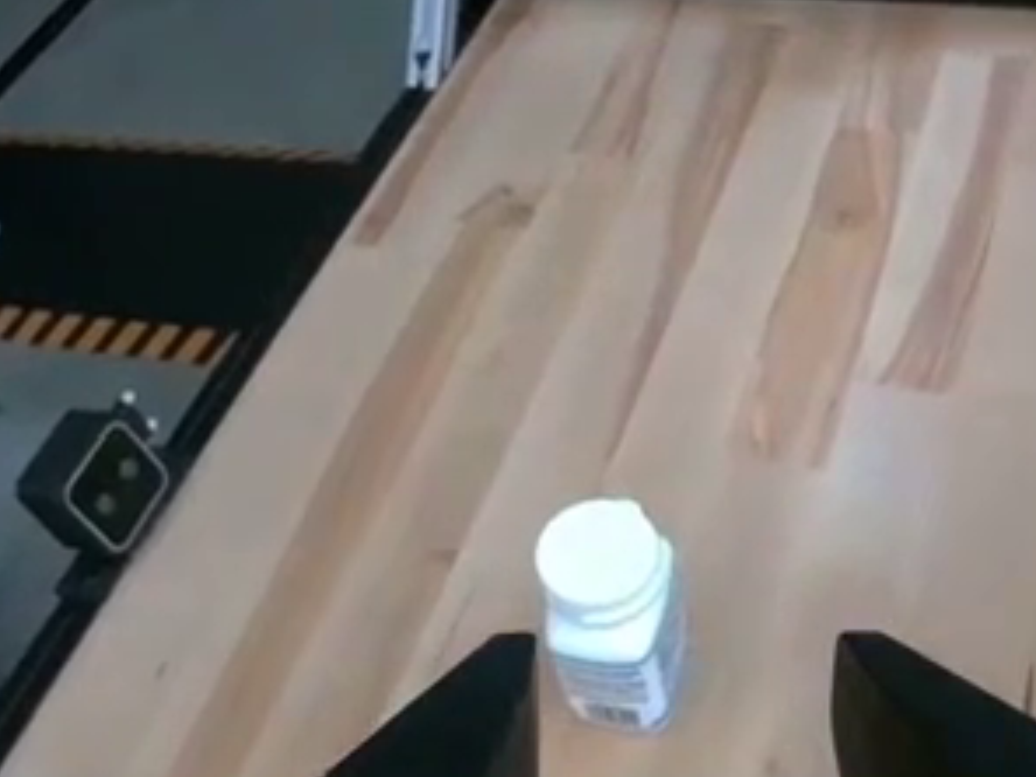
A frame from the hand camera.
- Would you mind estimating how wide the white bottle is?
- about 4.3 cm
